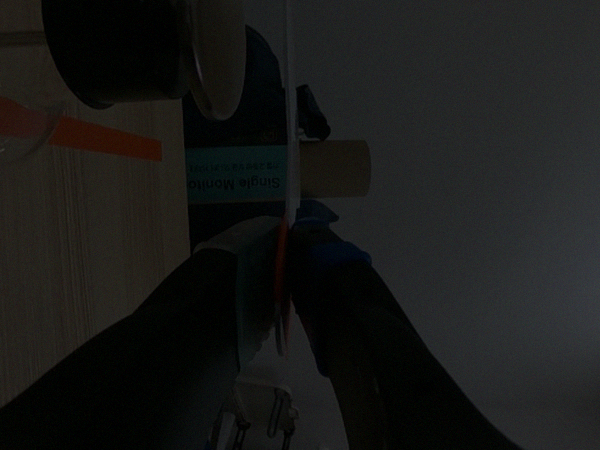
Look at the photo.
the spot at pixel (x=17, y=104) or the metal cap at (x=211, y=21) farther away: the spot at pixel (x=17, y=104)
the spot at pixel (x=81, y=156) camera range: 33.3 centimeters
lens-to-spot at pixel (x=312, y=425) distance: 248.7 centimeters
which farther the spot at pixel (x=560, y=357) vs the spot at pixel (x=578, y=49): the spot at pixel (x=560, y=357)
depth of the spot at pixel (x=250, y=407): 226.0 centimeters
